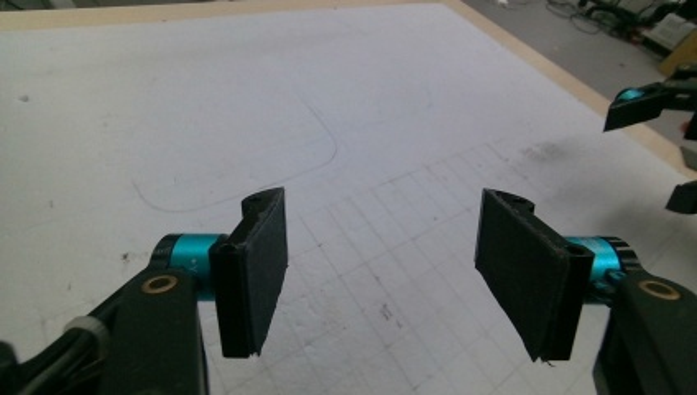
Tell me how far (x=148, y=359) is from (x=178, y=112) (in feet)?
0.835

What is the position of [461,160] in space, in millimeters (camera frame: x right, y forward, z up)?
(96, 306, 32)

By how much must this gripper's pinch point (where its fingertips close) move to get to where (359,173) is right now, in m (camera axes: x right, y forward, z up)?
(-0.002, 0.155, 0.025)

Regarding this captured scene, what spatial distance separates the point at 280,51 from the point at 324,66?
0.152ft

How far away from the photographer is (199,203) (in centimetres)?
22.1

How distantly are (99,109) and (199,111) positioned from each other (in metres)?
0.067

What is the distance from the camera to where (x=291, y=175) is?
0.828ft

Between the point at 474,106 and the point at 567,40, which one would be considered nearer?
the point at 474,106

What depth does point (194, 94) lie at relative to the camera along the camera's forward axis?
0.284 metres

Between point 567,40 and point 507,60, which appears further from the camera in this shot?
point 567,40

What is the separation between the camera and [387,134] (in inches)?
12.03

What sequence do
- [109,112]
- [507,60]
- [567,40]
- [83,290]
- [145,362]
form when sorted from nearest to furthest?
[145,362]
[83,290]
[109,112]
[507,60]
[567,40]

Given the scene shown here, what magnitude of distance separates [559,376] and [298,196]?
19.0 centimetres

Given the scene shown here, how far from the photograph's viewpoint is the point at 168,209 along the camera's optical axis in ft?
0.702

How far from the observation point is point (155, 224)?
20.6 centimetres

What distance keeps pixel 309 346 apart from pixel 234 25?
0.327 m

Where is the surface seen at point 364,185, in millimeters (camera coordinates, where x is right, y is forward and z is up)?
(11, 262, 9)

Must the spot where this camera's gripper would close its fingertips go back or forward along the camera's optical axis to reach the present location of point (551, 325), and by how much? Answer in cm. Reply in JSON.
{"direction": "back", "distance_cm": 4.3}

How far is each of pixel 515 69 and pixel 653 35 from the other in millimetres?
3029

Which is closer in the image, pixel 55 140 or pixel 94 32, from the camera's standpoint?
pixel 55 140

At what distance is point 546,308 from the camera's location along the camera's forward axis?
0.071 meters

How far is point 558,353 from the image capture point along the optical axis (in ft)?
0.235

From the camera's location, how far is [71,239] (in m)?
0.190

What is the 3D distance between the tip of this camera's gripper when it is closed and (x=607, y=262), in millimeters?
60

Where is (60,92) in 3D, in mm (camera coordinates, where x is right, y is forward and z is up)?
(-208, 255, 75)

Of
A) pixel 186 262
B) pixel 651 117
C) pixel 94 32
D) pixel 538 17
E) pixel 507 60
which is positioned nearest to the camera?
pixel 186 262

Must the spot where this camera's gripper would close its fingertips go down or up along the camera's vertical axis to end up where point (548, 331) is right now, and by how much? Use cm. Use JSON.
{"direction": "down", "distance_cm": 1.9}
